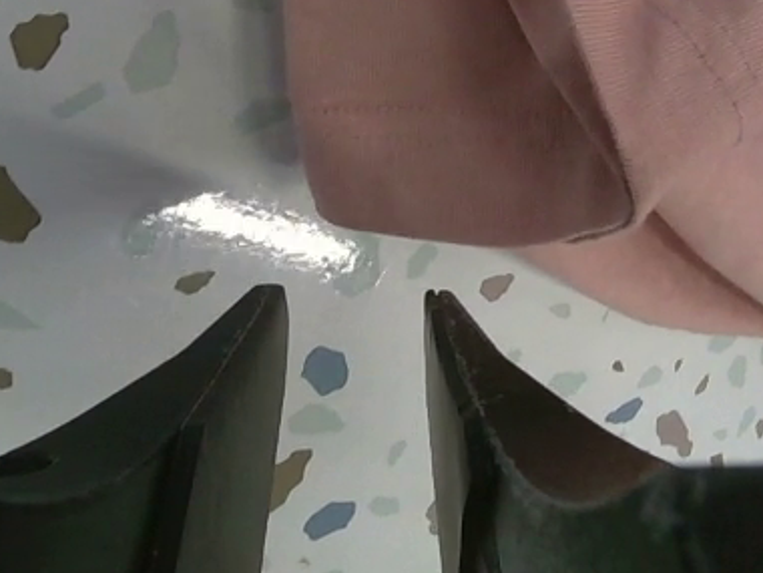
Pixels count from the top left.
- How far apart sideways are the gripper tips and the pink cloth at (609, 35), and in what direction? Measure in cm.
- 4.0 cm to the right
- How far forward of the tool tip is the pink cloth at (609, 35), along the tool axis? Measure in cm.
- 1.1 cm
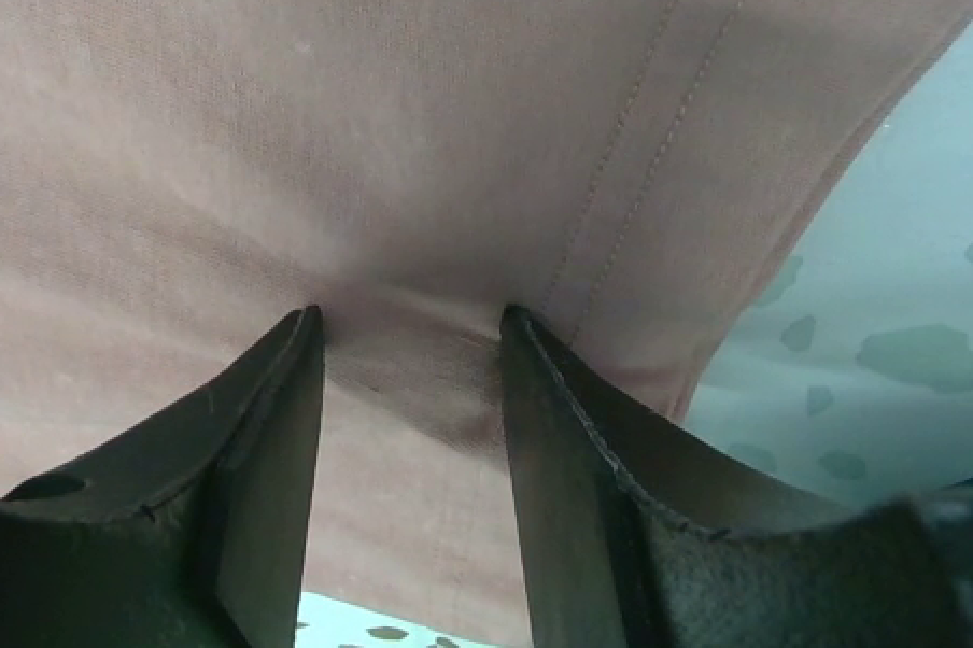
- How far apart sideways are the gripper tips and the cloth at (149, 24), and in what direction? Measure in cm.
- 3.7 cm to the left
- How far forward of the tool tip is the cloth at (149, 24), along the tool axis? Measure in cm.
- 1.8 cm
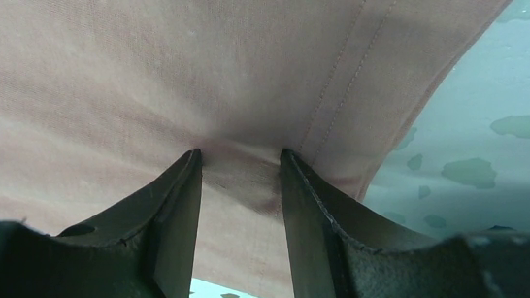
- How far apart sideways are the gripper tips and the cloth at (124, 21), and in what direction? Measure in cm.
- 3.7 cm to the left
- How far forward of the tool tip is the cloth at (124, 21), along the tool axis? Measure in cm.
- 1.8 cm
